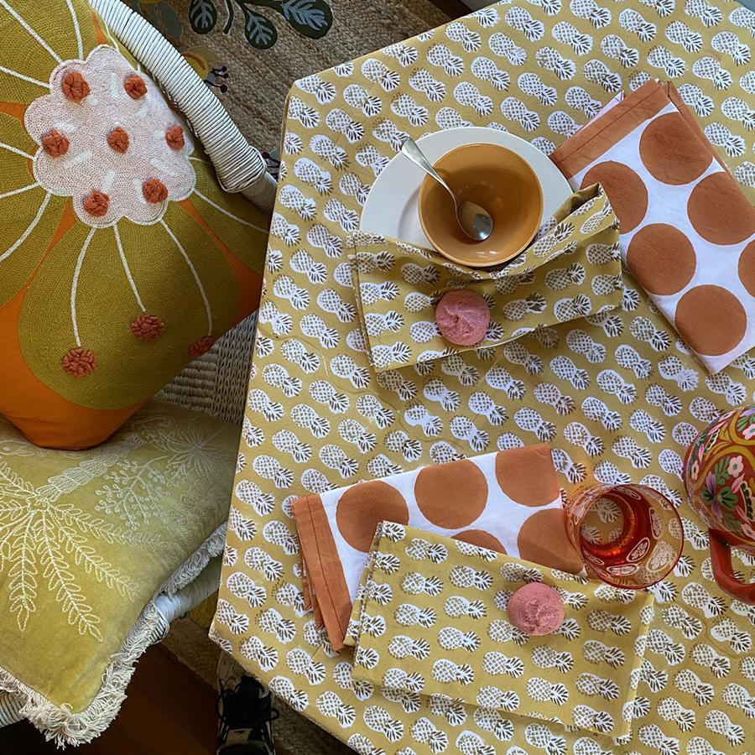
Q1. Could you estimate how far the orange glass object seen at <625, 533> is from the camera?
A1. 37.4 inches

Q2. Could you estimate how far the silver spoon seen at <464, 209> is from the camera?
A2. 37.9 inches

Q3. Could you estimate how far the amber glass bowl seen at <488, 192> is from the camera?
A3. 37.8 inches

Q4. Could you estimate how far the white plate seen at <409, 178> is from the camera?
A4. 38.1 inches

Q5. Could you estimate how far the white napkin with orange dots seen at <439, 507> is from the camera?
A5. 38.1 inches

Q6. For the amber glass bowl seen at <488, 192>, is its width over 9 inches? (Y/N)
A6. N

